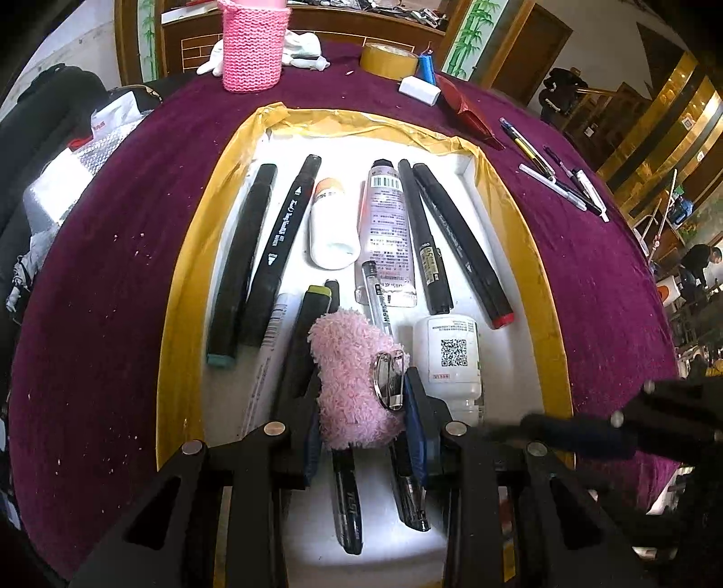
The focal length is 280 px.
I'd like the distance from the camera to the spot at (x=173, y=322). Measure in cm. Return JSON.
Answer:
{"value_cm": 9.0}
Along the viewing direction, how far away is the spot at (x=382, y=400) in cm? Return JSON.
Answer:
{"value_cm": 10.1}
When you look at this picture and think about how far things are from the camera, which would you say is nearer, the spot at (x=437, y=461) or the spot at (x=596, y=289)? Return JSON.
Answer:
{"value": "spot at (x=437, y=461)"}
